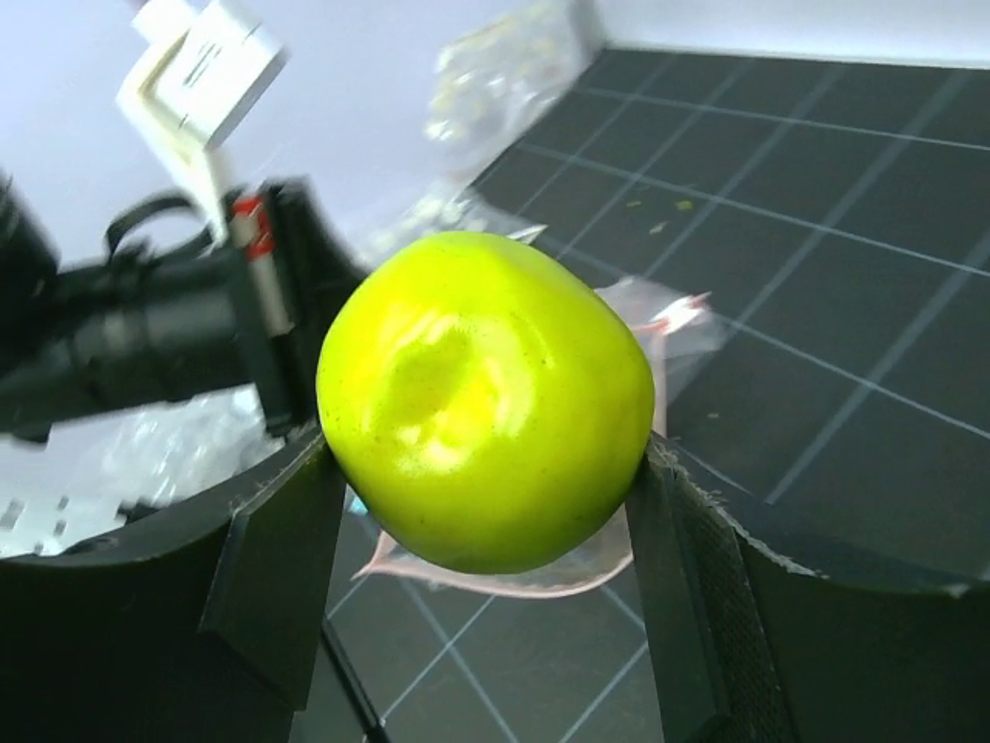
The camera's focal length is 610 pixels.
1. How far does the camera sit from the glossy green toy apple? Use centimetres. A rough figure will do. Leave out the unit.
11
2. Please work out how wide the glossy green toy apple is. Use centimetres. A rough figure will do. Leave out the unit.
7
